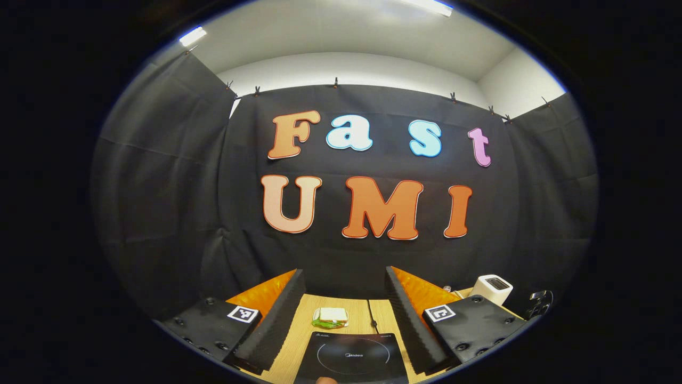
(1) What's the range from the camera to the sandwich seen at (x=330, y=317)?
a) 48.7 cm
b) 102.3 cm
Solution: a
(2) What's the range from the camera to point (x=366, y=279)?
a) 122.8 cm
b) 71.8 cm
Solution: b
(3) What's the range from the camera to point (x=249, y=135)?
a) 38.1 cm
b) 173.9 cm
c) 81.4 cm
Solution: c
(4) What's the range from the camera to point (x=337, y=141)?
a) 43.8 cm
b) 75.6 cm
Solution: b
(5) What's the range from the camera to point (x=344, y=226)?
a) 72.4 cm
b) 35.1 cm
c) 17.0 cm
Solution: a
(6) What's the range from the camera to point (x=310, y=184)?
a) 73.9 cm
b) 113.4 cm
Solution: a
